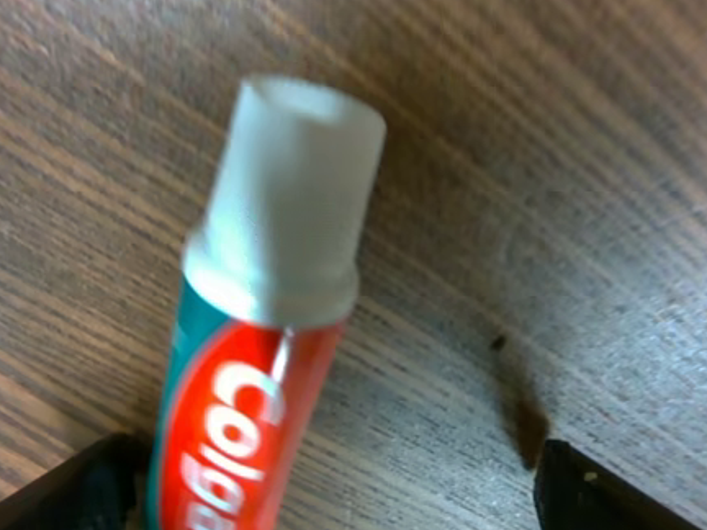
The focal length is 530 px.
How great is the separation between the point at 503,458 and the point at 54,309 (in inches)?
3.23

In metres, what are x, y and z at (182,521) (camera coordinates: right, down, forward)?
(-0.026, 0.039, 0.079)

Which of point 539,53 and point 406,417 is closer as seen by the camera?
point 539,53

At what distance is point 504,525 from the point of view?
10.6cm

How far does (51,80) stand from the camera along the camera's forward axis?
2.66 inches

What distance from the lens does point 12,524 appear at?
6.1 centimetres

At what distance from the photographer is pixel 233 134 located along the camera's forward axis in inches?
2.69

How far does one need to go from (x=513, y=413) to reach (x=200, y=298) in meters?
0.058

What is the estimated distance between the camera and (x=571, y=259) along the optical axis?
0.081m

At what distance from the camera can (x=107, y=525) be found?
3.30 inches

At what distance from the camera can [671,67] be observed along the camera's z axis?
2.73 inches

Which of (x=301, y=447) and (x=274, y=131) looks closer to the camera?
(x=274, y=131)

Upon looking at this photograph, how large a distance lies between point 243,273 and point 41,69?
0.121 feet

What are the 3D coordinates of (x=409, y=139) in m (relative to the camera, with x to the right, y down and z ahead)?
(0.008, -0.017, 0.072)

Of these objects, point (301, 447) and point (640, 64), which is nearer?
point (640, 64)

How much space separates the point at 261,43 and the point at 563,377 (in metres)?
0.070

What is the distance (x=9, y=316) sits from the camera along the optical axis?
8.2cm

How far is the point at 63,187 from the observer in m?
0.074

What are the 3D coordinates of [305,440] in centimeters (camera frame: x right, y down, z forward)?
(-0.9, 3.2, 9.5)

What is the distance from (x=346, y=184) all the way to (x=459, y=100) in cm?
1.9

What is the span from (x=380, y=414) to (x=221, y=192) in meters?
0.048
